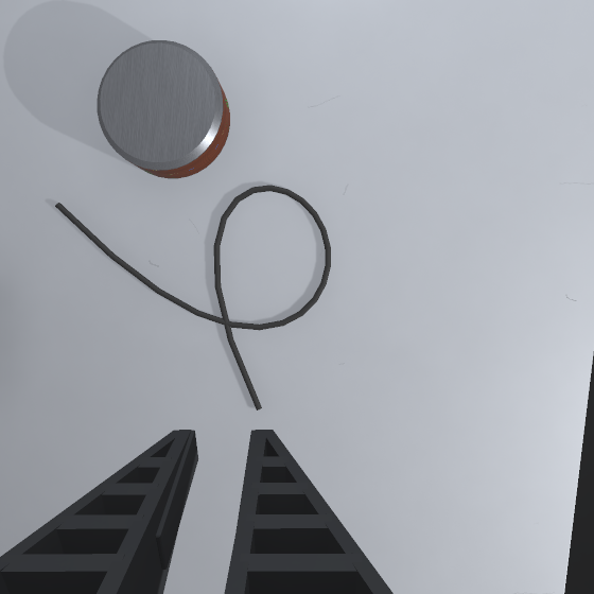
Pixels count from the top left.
viewer distance to the can at x=163, y=109 = 29.1 cm
viewer distance to pixel x=433, y=41 = 31.6 cm
viewer distance to pixel x=62, y=62 = 32.6 cm
viewer distance to pixel x=29, y=287 = 33.6 cm
viewer distance to pixel x=411, y=573 = 33.8 cm
